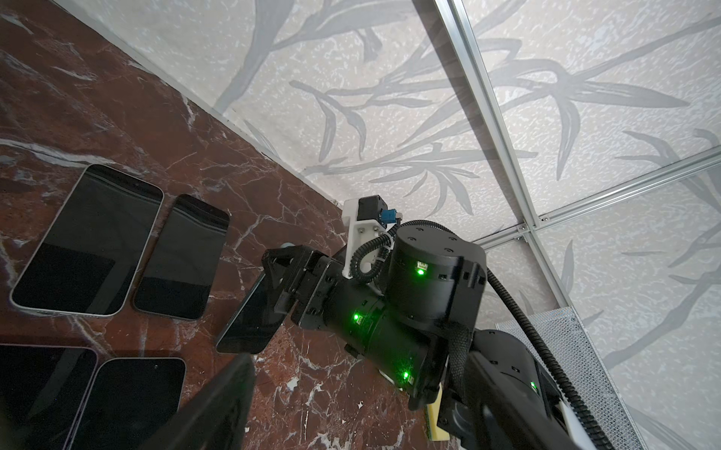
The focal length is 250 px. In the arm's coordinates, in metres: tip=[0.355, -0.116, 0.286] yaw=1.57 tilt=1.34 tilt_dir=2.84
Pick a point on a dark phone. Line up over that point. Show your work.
Dark phone: pixel (136, 388)
Going straight down, the gripper lands at: (117, 428)
Offset right in the picture ≈ -0.001 m
Offset up in the picture ≈ 0.029 m
Picture right, in the arm's axes = (cos(yaw), sin(yaw)) = (cos(1.57), sin(1.57)) = (0.001, 1.000)
Picture up, in the arm's axes = (-sin(yaw), cos(yaw)) = (-1.000, 0.001)
Move = offset right · picture right + offset up · picture up = -0.001 · (0.001, 1.000) + 0.029 · (-1.000, 0.001) = (-0.029, -0.001) m
Target = tip + move = (0.355, -0.116) + (-0.029, -0.001) = (0.326, -0.117) m
Distance to move = √((-0.029)² + (-0.001)²) = 0.029 m
Lined up already (within 0.02 m)? 0.029 ≥ 0.02, so no
